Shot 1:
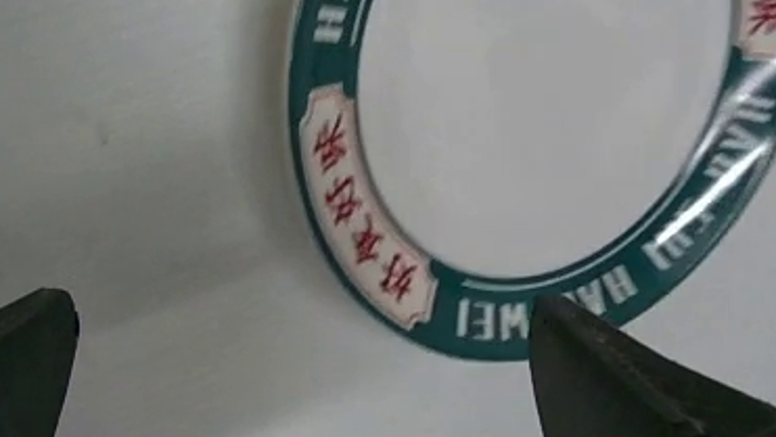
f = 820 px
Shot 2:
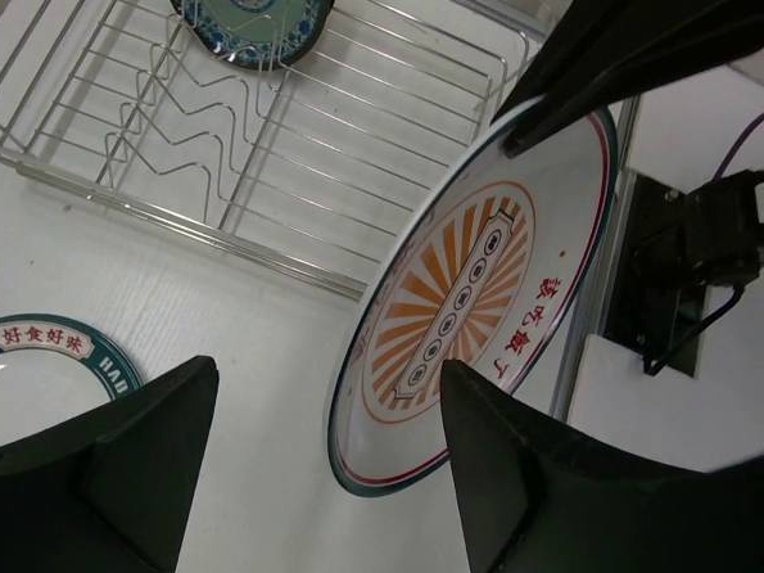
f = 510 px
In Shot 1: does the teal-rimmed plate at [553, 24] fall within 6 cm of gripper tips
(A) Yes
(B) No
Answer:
(B)
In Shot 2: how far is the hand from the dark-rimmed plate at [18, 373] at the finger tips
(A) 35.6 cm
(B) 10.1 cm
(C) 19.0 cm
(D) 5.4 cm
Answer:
(A)
